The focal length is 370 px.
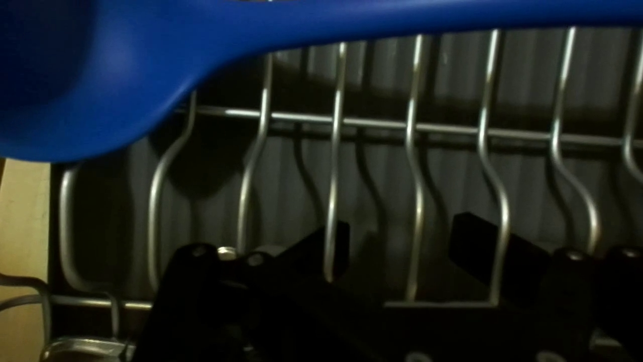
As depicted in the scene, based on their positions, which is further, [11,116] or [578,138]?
[578,138]

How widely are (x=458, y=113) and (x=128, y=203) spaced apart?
17.1 centimetres

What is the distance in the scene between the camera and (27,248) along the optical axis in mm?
179

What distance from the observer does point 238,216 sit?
0.187 meters

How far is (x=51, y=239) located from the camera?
0.594ft

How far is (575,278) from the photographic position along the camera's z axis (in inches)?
4.28

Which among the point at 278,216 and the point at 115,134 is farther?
the point at 278,216

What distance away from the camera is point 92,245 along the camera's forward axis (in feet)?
0.620

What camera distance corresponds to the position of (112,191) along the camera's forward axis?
0.610ft

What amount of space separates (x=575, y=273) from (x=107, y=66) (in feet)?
0.580

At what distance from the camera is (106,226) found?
0.617ft

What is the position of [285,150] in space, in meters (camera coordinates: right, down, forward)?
(-0.019, -0.016, 0.184)

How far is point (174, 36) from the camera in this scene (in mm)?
137

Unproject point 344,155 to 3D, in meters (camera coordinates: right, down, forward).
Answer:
(0.010, -0.014, 0.184)

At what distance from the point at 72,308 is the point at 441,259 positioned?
19.0 centimetres

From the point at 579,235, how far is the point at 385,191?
3.98 inches

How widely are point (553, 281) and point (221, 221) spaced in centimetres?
14.5

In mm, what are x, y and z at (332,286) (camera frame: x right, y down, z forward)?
(2, 27, 95)

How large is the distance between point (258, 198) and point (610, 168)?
176 mm

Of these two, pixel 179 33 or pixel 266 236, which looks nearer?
pixel 179 33

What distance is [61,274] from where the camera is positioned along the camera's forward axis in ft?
0.612
